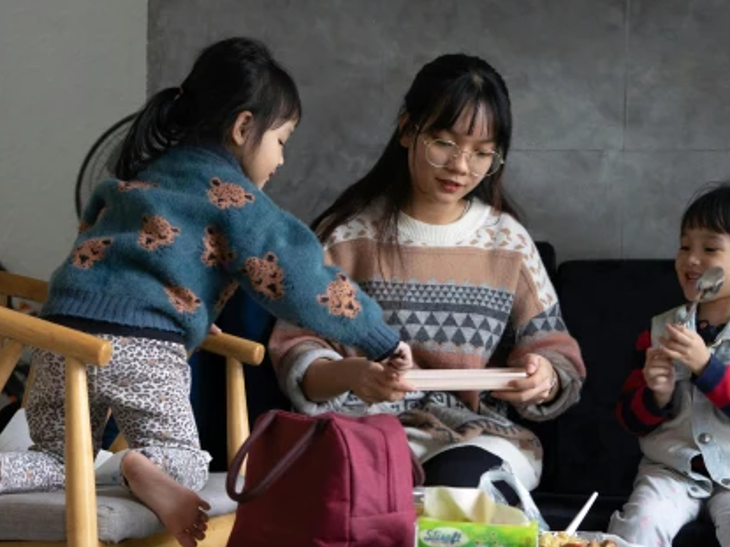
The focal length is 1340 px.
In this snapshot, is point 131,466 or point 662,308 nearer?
point 131,466

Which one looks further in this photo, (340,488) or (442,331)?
(442,331)

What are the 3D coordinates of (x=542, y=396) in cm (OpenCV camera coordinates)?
(28, 19, 210)

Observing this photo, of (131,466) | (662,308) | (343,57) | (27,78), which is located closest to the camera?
(131,466)

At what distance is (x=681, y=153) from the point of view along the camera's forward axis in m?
2.97

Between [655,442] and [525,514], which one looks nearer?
[525,514]

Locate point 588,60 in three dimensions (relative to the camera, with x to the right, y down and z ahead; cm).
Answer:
(50, -48, 302)

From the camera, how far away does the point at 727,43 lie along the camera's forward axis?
2.95 meters

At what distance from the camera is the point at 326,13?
3158 millimetres

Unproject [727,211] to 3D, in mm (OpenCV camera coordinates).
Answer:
(585, -100, 2154)

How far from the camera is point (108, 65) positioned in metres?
3.72

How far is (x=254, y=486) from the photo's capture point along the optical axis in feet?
4.56

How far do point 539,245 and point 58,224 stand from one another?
1.60 metres

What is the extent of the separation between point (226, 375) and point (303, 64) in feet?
3.63

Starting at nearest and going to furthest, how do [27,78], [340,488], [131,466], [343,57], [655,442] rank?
[340,488] → [131,466] → [655,442] → [343,57] → [27,78]

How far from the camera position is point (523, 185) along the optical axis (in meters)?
3.04

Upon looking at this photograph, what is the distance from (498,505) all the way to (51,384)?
0.72 metres

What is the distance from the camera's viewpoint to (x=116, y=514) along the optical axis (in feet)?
5.27

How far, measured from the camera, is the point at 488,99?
2.19 m

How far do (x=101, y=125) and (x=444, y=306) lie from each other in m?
1.75

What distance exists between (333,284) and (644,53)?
4.57ft

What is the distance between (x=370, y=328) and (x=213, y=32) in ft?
5.05

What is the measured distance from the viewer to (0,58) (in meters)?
3.81
